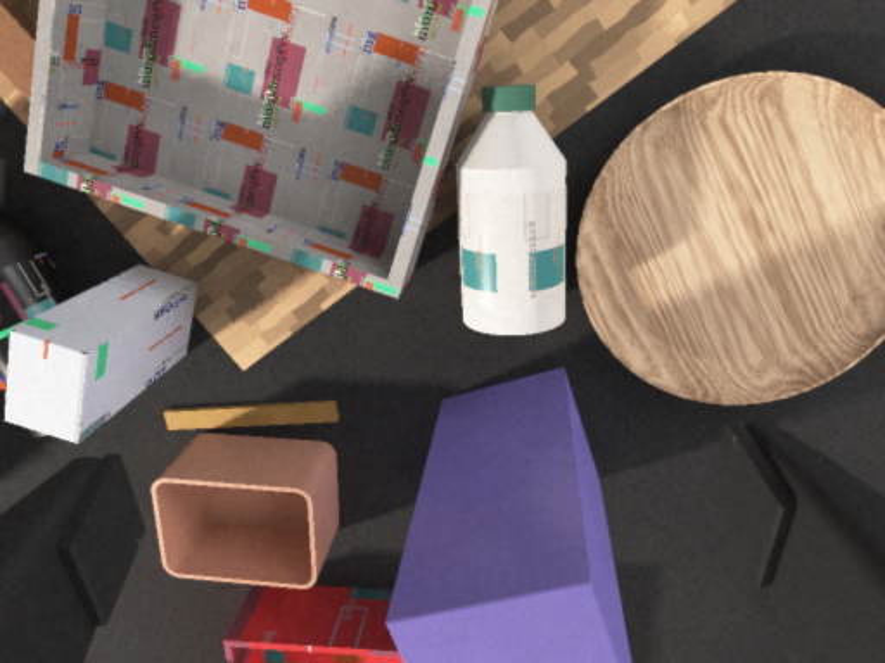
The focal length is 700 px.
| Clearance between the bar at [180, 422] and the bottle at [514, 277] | 12.4 centimeters |
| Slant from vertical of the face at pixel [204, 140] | 90 deg |
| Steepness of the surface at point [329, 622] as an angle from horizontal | 90 deg |
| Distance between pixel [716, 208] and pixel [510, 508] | 22.5 centimeters |
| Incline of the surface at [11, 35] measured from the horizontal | 0 deg |
